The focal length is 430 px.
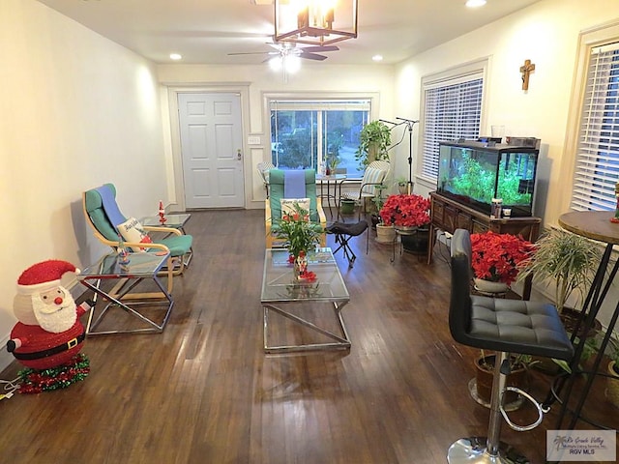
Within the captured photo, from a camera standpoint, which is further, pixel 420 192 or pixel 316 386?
pixel 420 192

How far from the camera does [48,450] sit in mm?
2010

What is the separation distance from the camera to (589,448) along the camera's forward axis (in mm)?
2000

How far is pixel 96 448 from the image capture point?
79.9 inches

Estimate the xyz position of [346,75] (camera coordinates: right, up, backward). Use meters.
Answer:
(0.63, 2.63, -7.18)

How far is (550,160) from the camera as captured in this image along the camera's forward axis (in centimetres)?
339

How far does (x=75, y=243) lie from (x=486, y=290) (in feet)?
11.4

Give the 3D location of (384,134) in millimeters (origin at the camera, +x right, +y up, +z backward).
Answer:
(1239, 1606, -7035)

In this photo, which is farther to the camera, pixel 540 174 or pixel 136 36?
pixel 136 36

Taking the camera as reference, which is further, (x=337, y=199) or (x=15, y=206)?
(x=337, y=199)

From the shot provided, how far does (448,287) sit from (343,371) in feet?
5.86

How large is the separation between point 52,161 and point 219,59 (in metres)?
3.61

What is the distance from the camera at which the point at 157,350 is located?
2.92 m

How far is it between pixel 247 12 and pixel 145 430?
3302mm

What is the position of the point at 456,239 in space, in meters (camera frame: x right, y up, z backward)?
(0.61, -0.03, -1.76)

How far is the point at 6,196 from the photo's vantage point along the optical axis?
112 inches

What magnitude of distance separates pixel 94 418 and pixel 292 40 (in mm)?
2271

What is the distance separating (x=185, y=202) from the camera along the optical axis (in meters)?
7.43

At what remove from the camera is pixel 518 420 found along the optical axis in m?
2.21

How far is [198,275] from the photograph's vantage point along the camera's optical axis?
4.31 meters

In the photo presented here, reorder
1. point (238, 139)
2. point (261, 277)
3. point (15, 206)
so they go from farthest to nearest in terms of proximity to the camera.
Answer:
1. point (238, 139)
2. point (261, 277)
3. point (15, 206)

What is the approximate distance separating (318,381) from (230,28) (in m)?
3.56

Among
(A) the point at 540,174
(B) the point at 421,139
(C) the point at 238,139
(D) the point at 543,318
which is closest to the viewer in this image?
(D) the point at 543,318
